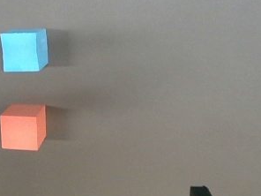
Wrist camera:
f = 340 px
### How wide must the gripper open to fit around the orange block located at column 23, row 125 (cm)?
Approx. 7.7cm

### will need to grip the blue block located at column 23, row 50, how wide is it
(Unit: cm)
Approx. 7.5cm

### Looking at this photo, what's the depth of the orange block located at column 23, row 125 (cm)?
Approx. 56.3cm

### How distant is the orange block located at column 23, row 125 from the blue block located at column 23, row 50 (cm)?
Approx. 12.8cm

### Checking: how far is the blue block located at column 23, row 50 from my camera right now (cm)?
Approx. 52.5cm

